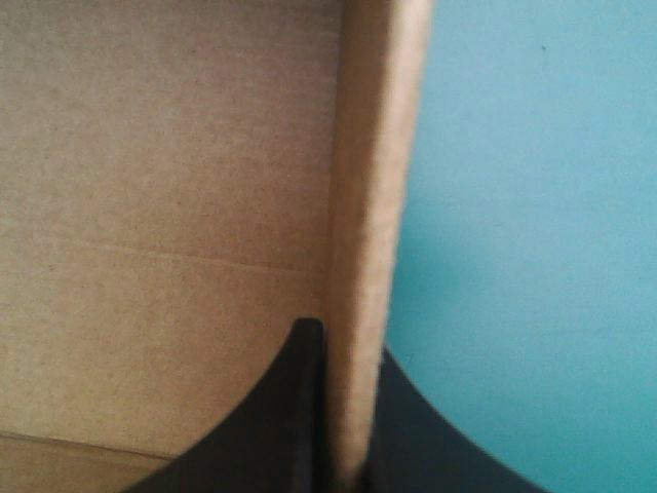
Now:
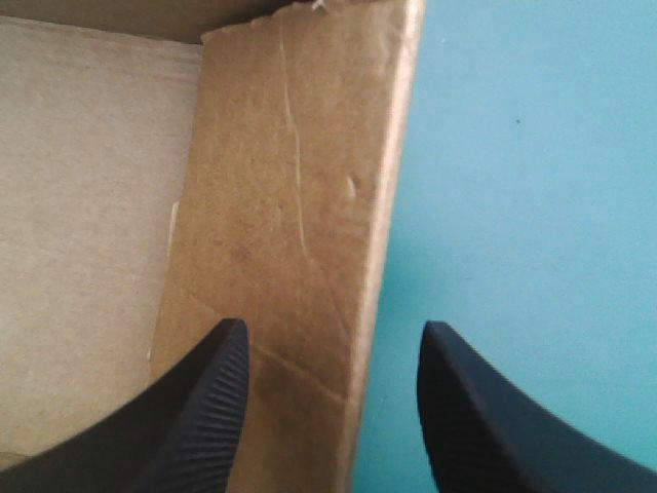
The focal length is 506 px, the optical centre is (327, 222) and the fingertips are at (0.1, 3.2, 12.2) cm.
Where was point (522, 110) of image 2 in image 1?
[547, 35]
